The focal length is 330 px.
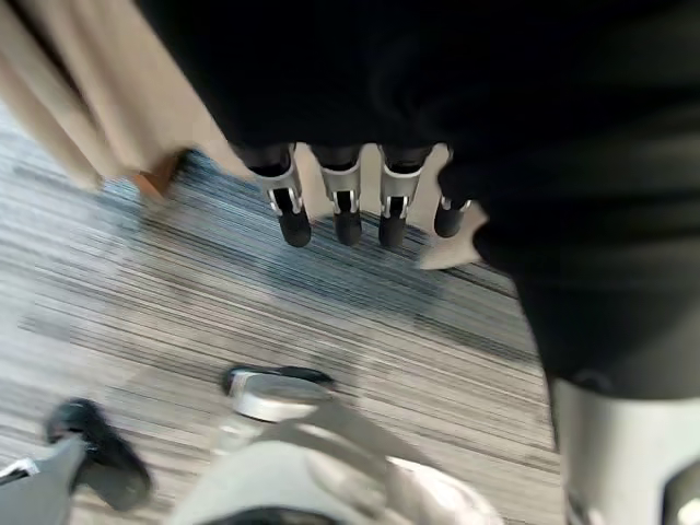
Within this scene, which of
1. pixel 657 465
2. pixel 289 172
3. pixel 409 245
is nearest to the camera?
pixel 657 465

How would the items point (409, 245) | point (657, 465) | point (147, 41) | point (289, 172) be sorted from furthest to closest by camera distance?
point (409, 245) → point (147, 41) → point (289, 172) → point (657, 465)

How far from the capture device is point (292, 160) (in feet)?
0.393

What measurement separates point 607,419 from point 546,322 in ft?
0.079

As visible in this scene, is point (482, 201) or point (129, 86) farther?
point (129, 86)

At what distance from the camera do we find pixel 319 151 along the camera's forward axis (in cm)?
10.3

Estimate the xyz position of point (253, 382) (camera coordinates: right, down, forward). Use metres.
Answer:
(-0.144, 0.149, 0.450)

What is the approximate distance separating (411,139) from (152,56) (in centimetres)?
19.8

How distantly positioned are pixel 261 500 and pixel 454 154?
0.187 m

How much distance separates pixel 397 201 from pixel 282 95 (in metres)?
0.090

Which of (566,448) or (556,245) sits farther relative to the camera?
(566,448)

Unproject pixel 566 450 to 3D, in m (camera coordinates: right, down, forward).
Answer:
(0.049, 0.042, 0.078)

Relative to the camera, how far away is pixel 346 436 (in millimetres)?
216

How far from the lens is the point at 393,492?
19.5 centimetres

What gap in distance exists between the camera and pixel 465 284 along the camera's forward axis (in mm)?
545

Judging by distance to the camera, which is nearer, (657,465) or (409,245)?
(657,465)

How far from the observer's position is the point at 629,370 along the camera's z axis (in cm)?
5.9

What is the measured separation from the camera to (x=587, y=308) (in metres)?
0.056

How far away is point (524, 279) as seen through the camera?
0.063 meters

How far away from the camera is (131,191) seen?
1.525 ft

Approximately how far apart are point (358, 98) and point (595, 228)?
4.5 centimetres

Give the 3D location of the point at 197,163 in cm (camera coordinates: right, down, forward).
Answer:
(-23.5, -16.0, 48.2)
